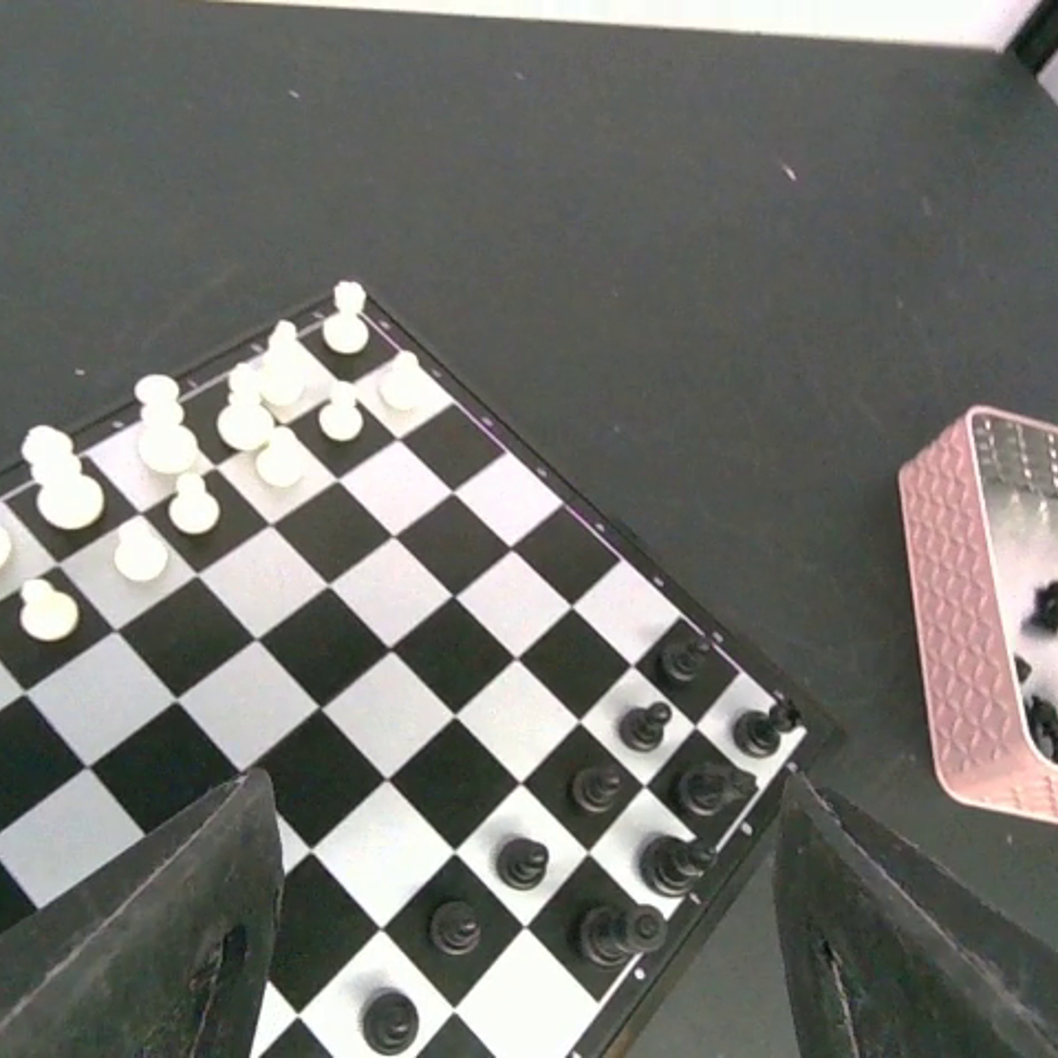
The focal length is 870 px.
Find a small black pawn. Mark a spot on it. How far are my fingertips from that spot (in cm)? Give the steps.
Where the fingertips would meet: at (531, 834), depth ≈ 9.6 cm
Small black pawn: at (613, 935), depth ≈ 26.8 cm
Ahead = object depth - fingertip depth = 26.8 - 9.6 = 17.2 cm
Right of the fingertips ≈ 2.7 cm
Down from the fingertips ≈ 9.2 cm
Total distance = sqrt(ahead^2 + right^2 + down^2) = sqrt(17.2^2 + 2.7^2 + 9.2^2) = 19.7 cm
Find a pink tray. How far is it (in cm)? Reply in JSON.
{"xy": [1019, 505], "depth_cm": 43.6}
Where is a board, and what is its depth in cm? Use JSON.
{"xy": [417, 633], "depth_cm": 30.6}
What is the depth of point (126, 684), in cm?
27.3
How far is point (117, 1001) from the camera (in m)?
0.061
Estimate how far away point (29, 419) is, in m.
0.325
